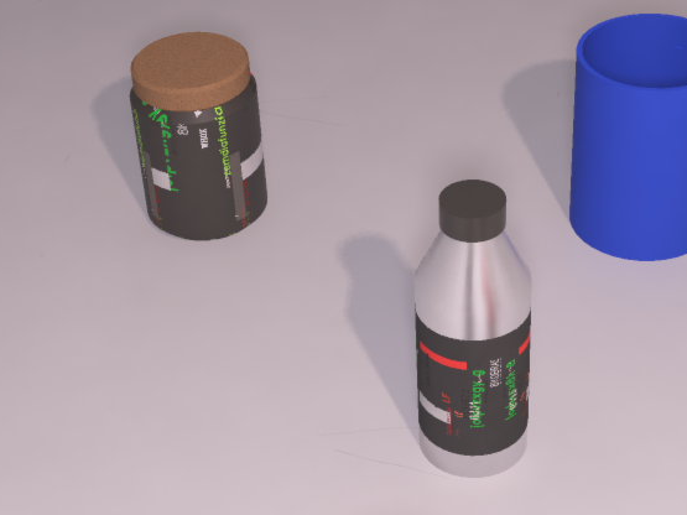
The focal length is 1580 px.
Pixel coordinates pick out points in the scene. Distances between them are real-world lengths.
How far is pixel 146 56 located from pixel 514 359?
301 mm

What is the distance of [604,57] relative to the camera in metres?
0.898

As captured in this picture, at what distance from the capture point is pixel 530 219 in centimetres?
93.1

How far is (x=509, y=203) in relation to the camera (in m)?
0.945

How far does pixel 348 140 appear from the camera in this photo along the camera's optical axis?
3.308 ft

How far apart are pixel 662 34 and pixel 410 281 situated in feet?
0.656

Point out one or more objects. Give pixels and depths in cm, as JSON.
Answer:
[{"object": "bottle", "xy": [473, 337], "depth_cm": 71.2}, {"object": "mug", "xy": [648, 135], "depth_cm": 84.3}, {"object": "jar", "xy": [198, 135], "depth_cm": 87.9}]

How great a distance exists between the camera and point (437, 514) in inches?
29.48

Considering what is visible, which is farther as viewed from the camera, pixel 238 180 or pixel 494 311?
pixel 238 180

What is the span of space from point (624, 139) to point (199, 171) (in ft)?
0.778

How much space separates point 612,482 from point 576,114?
0.221m

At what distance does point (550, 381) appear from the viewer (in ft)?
2.685

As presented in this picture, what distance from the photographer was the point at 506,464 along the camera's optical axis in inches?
30.21

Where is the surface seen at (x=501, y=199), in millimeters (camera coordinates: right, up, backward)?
(70, 25, -696)

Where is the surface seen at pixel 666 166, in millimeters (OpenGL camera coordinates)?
(175, 49, -855)

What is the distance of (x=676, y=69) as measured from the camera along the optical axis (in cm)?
90.4
